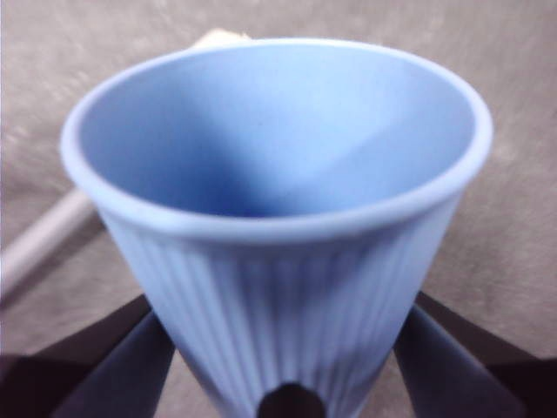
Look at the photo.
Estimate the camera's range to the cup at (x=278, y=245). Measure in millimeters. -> 51
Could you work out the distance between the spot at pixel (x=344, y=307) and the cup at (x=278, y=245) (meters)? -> 0.021
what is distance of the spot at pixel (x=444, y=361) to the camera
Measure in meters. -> 0.083
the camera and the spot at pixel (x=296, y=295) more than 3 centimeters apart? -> yes
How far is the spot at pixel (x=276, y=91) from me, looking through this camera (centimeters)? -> 11.4
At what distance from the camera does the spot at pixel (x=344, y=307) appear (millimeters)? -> 65
